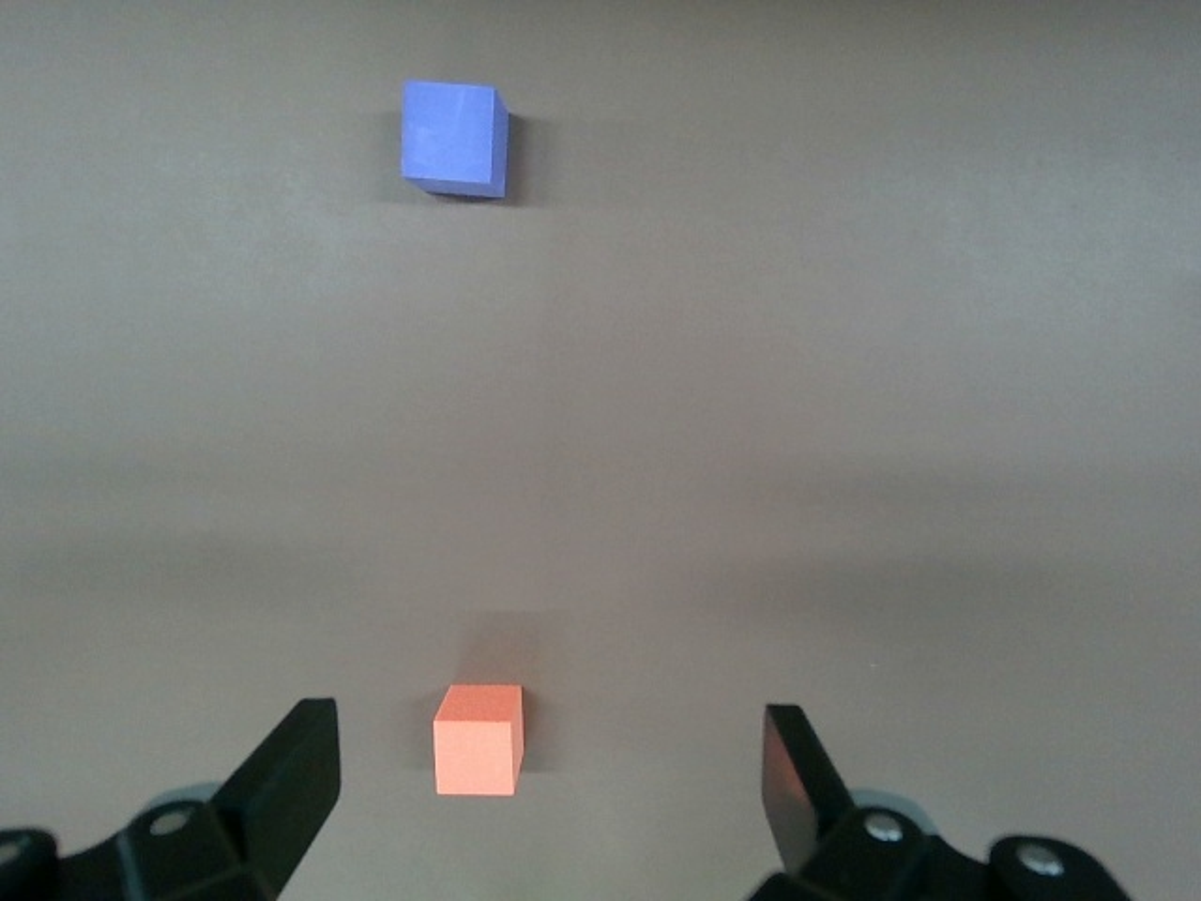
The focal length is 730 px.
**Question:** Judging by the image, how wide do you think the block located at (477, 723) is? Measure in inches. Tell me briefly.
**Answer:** 2.7 in

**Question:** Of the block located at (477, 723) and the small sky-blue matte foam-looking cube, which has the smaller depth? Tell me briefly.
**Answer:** Should be the small sky-blue matte foam-looking cube.

